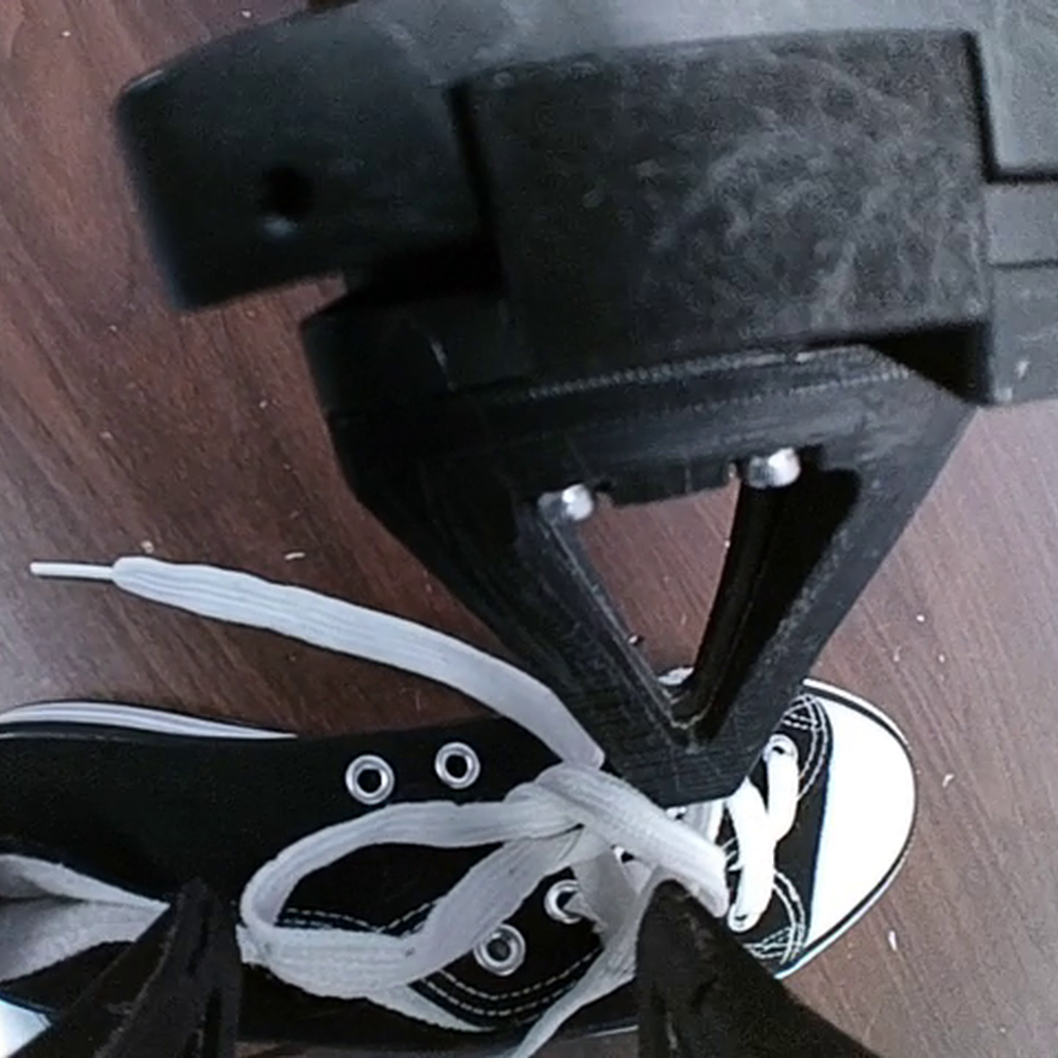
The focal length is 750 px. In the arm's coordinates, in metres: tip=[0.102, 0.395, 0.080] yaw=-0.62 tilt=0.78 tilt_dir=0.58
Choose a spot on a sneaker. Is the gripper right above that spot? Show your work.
Sneaker: at (371, 902)
Going straight down, the gripper lands at: (379, 889)
Offset right in the picture ≈ -0.002 m
Offset up in the picture ≈ -0.003 m
Picture right, in the arm's axes = (cos(yaw), sin(yaw)) = (cos(-0.62), sin(-0.62)) = (0.814, -0.581)
Picture up, in the arm's axes = (-sin(yaw), cos(yaw)) = (0.581, 0.814)
Move = offset right * picture right + offset up * picture up = -0.002 * (0.814, -0.581) + (-0.003) * (0.581, 0.814) = (-0.003, -0.001) m
New position = tip + move = (0.102, 0.395) + (-0.003, -0.001) = (0.099, 0.394) m
Length of the move = sqrt((-0.003)^2 + (-0.001)^2) = 0.003 m
Lined up (within 0.02 m)? 0.003 < 0.02, so yes
